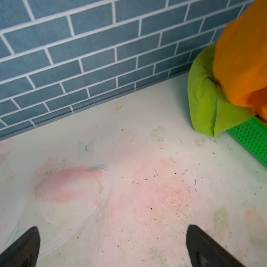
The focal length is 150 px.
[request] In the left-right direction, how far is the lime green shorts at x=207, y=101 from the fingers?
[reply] About 20.8 cm right, I think.
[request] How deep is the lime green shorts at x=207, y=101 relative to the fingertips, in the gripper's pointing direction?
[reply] About 26.2 cm along the axis.
